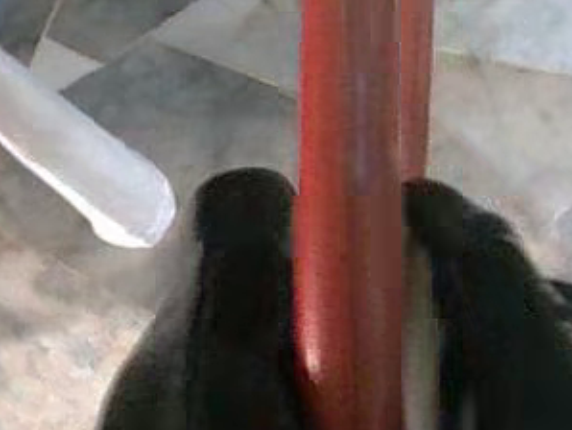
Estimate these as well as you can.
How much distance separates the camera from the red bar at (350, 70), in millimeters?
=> 71
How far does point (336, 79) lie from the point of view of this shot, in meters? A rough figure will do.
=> 0.07
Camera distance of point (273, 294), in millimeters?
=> 71
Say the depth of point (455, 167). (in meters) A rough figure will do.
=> 0.86
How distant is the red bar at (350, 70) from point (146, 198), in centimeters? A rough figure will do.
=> 59
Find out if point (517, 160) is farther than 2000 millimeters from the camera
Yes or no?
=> no
